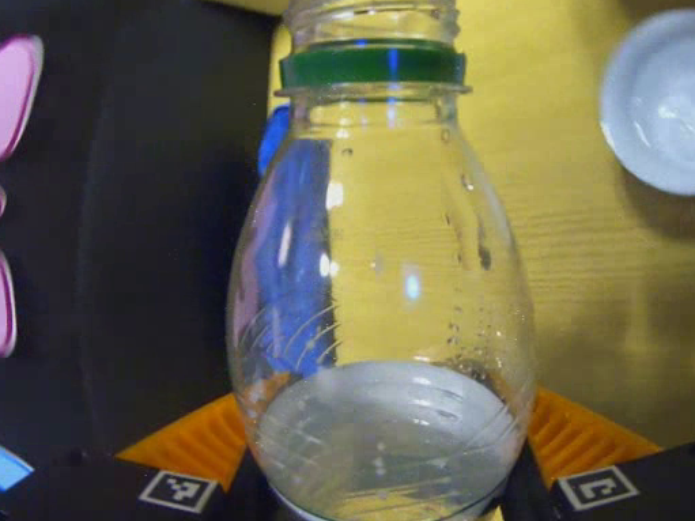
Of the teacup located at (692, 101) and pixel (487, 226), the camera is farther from the teacup located at (692, 101).
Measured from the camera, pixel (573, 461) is 82mm away.
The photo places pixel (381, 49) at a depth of 68mm.
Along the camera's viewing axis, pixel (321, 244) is 77mm out.
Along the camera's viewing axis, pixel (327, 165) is 77mm out.
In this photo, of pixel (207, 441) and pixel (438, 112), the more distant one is pixel (207, 441).
